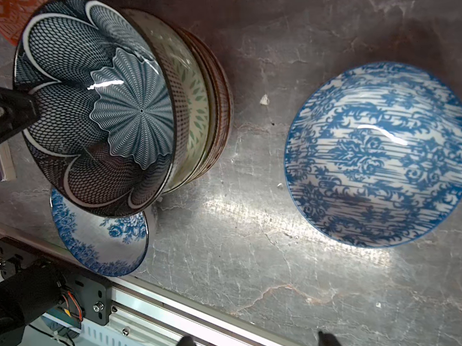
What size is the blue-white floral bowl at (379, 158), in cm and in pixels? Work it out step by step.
Actual span ≈ 11.7 cm
Edges: (322, 86), (437, 225)
Apparent span = √((437 − 322)² + (225 − 86)²) = 180 px
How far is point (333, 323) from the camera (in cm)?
29.3
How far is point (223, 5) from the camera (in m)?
0.239
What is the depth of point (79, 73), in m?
0.181
